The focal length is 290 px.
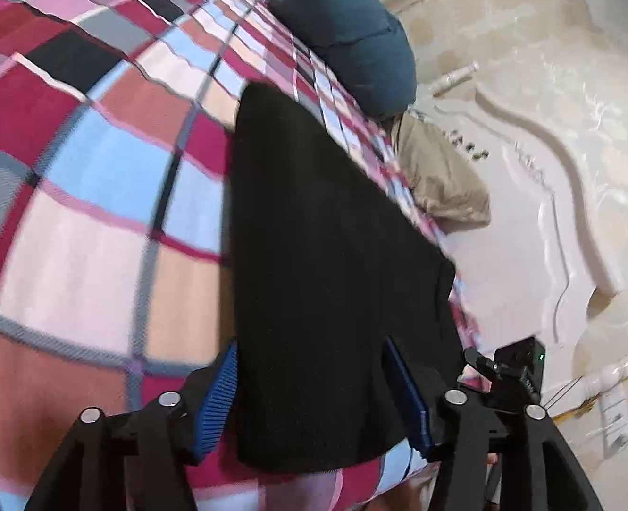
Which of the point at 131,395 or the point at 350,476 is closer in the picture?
the point at 131,395

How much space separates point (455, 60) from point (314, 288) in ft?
5.574

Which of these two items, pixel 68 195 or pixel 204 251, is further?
pixel 204 251

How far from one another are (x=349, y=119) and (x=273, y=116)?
477 mm

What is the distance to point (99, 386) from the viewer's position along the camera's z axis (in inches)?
3.10

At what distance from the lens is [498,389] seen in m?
0.269

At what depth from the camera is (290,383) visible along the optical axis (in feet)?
0.380

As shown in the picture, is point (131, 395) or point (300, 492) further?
point (300, 492)

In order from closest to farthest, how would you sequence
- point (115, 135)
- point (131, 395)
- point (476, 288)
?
point (131, 395) < point (115, 135) < point (476, 288)

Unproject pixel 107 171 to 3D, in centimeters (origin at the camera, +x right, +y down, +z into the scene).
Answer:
(-10.1, -4.2, 11.1)

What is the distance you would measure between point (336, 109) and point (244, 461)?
1.986ft

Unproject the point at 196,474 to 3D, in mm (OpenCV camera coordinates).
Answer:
(-51, 95, 92)

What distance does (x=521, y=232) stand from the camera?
77.2cm

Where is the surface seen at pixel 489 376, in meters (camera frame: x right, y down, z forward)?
(0.226, 0.152, 0.296)

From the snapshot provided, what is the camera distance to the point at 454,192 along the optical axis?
0.787 meters

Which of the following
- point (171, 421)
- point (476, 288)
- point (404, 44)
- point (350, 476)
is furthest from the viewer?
point (476, 288)

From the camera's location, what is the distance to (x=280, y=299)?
0.130 metres

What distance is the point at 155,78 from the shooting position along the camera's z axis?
15.8 centimetres

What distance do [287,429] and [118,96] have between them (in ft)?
0.667

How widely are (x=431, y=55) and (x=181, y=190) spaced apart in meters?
1.695

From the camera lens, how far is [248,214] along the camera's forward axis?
5.86 inches

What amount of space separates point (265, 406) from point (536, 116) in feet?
4.371

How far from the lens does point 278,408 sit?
0.358 feet
